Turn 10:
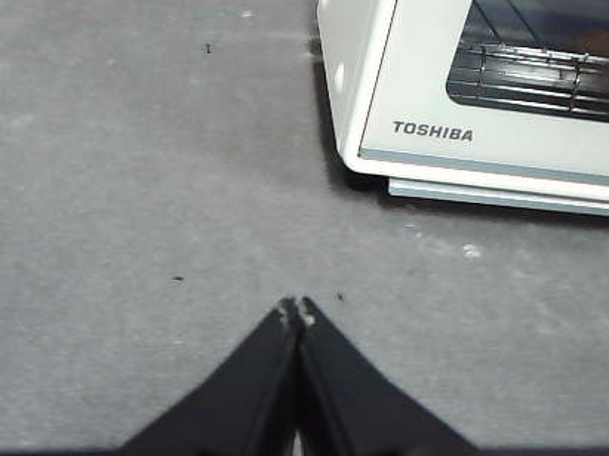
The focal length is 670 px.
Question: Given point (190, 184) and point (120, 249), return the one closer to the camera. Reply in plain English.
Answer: Point (120, 249) is the nearer one.

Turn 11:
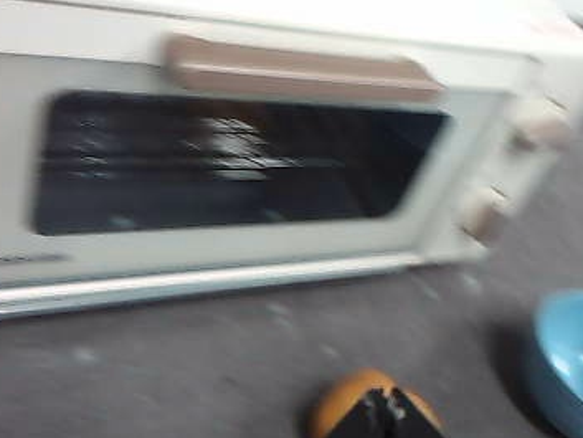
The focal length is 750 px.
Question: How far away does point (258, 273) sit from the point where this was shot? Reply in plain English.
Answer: Depth: 474 millimetres.

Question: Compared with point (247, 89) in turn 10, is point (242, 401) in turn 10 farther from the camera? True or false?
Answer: False.

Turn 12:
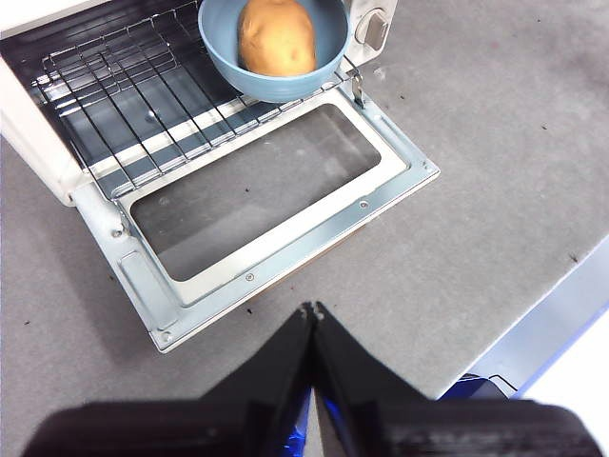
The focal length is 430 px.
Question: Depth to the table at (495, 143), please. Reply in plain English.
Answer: About 485 millimetres.

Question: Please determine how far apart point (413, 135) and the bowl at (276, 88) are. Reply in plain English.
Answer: About 193 millimetres, straight-line.

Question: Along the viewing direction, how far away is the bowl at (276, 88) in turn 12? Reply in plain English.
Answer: About 353 millimetres from the camera.

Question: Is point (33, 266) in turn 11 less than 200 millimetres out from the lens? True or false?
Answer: False.

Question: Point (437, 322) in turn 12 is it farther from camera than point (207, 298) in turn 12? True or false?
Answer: True.

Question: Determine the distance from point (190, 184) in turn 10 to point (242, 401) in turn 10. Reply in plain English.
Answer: roughly 276 millimetres

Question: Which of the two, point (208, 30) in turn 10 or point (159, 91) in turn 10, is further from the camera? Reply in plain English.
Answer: Point (208, 30) in turn 10 is further away.

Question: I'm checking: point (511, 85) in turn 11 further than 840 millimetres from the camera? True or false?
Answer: False.

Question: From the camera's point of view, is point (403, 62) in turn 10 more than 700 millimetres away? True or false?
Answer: False.

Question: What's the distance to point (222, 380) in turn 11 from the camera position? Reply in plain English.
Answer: Close to 440 millimetres.

